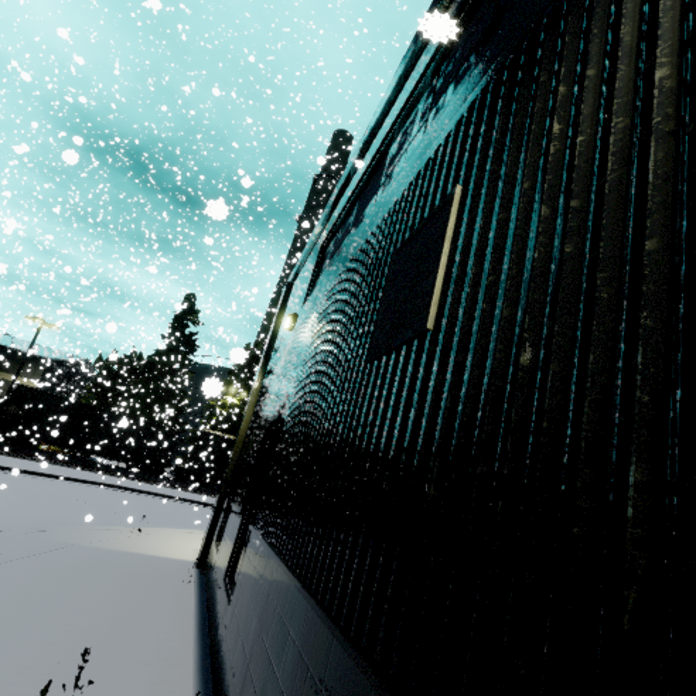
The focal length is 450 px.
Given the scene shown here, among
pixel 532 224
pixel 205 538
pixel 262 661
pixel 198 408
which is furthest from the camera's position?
pixel 198 408

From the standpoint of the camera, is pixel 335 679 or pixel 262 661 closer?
pixel 335 679

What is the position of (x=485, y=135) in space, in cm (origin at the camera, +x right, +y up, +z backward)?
(85, 130, -277)

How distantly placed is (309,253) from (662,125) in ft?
33.4

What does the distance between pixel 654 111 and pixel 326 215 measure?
8.44 m

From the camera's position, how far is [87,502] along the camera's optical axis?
59.6ft

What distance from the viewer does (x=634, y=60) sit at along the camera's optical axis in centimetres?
164

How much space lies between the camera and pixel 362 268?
489cm

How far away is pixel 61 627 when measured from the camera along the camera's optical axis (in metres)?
5.77

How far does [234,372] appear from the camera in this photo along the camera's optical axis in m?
47.1

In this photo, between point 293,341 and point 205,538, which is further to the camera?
point 205,538

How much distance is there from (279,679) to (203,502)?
27790 mm

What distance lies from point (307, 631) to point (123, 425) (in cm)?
771

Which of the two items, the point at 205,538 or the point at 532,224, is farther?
the point at 205,538

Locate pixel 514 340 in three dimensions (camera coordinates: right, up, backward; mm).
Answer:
(659, 32, -1771)

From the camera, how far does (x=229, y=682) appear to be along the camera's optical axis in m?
4.43

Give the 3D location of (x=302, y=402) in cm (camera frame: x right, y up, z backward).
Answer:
(-56, -68, -570)

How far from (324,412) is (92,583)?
249 inches

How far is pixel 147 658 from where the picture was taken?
5494 millimetres

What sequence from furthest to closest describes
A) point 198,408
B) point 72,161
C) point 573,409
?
point 198,408, point 72,161, point 573,409

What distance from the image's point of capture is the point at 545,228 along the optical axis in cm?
182

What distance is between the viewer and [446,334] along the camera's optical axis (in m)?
2.37

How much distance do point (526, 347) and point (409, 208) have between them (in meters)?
2.51
